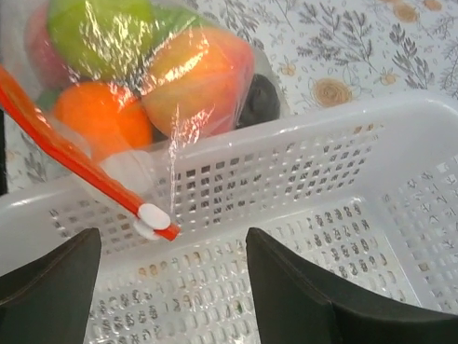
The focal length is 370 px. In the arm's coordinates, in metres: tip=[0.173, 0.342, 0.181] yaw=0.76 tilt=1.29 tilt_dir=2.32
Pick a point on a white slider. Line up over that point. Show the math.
White slider: at (154, 221)
Spot straight below the gripper: (166, 295)
Error right in the picture ~ -0.008 m
Error up in the picture ~ 0.010 m
Picture right, in the arm's axes = (cos(yaw), sin(yaw)) = (cos(0.76), sin(0.76)) = (0.725, 0.689)
Picture up, in the arm's axes = (-sin(yaw), cos(yaw)) = (-0.689, 0.725)
Move = error right * picture right + error up * picture up = -0.008 * (0.725, 0.689) + 0.010 * (-0.689, 0.725) = (-0.013, 0.002) m
New position = tip + move = (0.173, 0.342) + (-0.013, 0.002) = (0.160, 0.344) m
Distance to move = sqrt((-0.013)**2 + 0.002**2) = 0.013 m
Lined up before the move (within 0.02 m)? 0.013 < 0.02, so yes
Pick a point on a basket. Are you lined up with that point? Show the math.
Basket: at (212, 283)
Spot straight below the gripper: (166, 295)
Error right in the picture ~ 0.038 m
Error up in the picture ~ 0.009 m
Picture right, in the arm's axes = (cos(yaw), sin(yaw)) = (cos(0.76), sin(0.76)) = (0.725, 0.689)
Picture up, in the arm's axes = (-sin(yaw), cos(yaw)) = (-0.689, 0.725)
Move = error right * picture right + error up * picture up = 0.038 * (0.725, 0.689) + 0.009 * (-0.689, 0.725) = (0.021, 0.033) m
New position = tip + move = (0.173, 0.342) + (0.021, 0.033) = (0.194, 0.375) m
Distance to move = sqrt(0.021**2 + 0.033**2) = 0.039 m
Lined up (within 0.02 m)? 0.039 >= 0.02, so no
